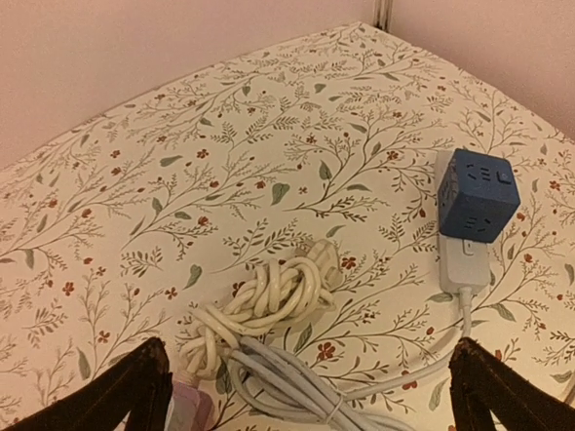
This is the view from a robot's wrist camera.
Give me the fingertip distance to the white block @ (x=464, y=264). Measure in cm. 22.8cm away.
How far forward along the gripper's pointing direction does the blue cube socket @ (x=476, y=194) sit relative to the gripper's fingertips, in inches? Around 6.5in to go.
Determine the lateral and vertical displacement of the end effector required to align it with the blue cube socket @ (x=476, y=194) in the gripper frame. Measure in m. Move the gripper 0.136m to the right and 0.020m down.
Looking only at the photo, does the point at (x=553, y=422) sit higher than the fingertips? No.
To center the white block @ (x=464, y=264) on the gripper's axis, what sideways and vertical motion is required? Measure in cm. To line the gripper up with the white block @ (x=464, y=264) in its own frame, it should move 13.9cm to the right and 8.7cm down.
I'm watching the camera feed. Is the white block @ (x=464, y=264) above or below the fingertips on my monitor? In the photo, the white block @ (x=464, y=264) is above the fingertips.
